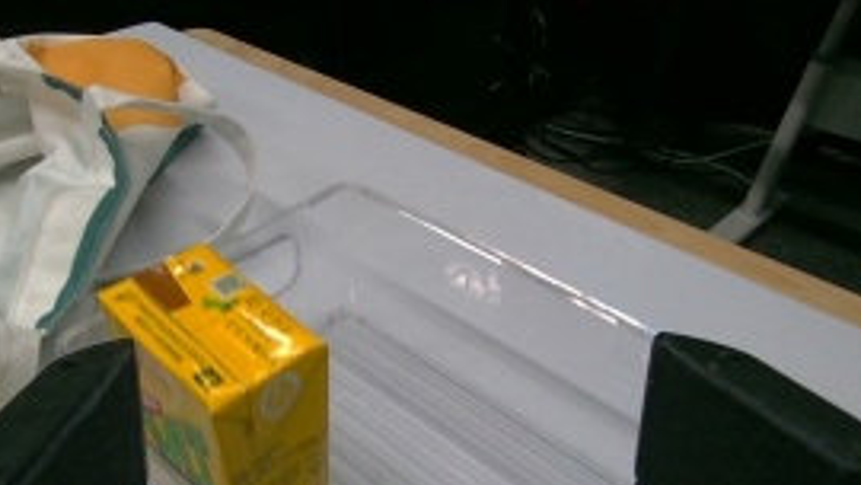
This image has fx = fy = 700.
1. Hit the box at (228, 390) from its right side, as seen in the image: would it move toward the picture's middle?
No
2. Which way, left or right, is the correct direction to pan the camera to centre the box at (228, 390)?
Left
